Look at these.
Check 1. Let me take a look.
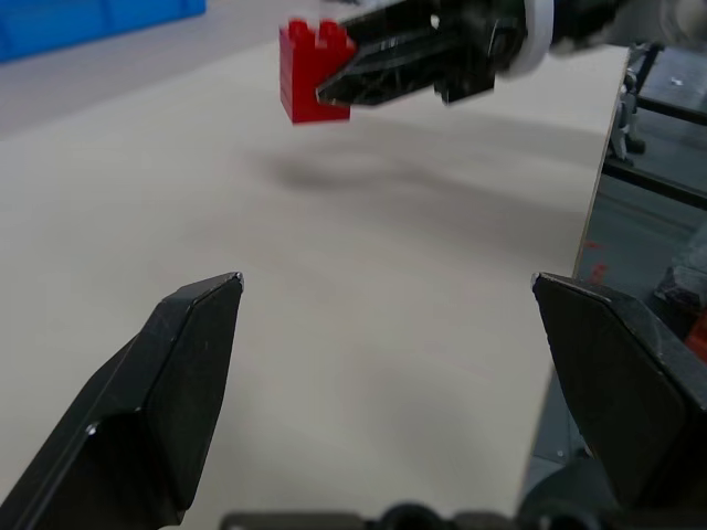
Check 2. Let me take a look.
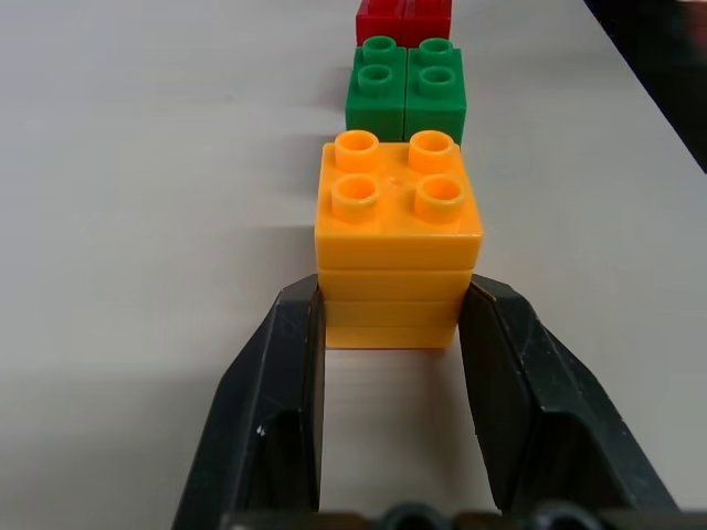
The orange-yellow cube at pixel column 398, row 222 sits 9 centimetres from the camera.
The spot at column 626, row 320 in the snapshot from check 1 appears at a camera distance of 7 centimetres.
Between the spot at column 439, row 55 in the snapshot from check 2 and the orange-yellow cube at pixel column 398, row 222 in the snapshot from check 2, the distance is 7 centimetres.
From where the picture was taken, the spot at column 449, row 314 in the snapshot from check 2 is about 10 centimetres away.
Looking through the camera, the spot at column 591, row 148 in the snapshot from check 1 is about 35 centimetres away.
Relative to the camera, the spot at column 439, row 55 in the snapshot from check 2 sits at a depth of 13 centimetres.
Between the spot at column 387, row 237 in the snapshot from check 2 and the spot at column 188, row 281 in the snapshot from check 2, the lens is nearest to the spot at column 387, row 237 in the snapshot from check 2.
